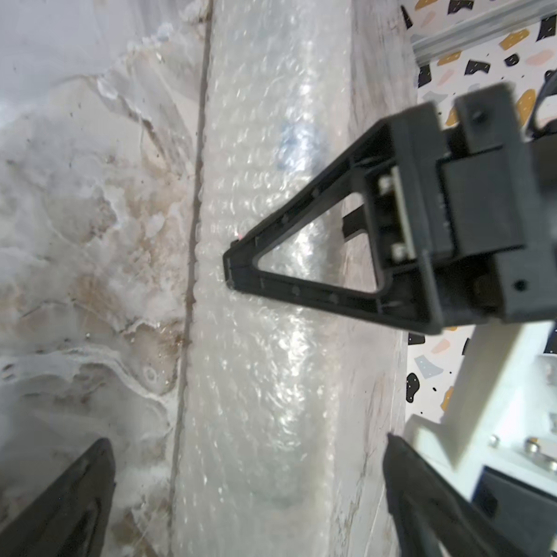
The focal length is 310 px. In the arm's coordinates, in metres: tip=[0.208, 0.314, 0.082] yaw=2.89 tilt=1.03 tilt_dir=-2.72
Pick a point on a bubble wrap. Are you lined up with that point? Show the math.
Bubble wrap: at (258, 453)
Spot straight below the gripper: (130, 410)
Offset right in the image ≈ 0.032 m
Offset up in the image ≈ -0.017 m
Image right, in the arm's axes = (cos(yaw), sin(yaw)) = (cos(2.89), sin(2.89)) = (-0.969, 0.249)
Image up, in the arm's axes = (-sin(yaw), cos(yaw)) = (-0.249, -0.969)
Move = offset right × image right + offset up × image up = 0.032 × (-0.969, 0.249) + (-0.017) × (-0.249, -0.969) = (-0.027, 0.024) m
New position = tip + move = (0.208, 0.314) + (-0.027, 0.024) = (0.181, 0.338) m
Length of the move = √((-0.027)² + 0.024²) = 0.036 m
Lined up (within 0.02 m)? 0.036 ≥ 0.02, so no
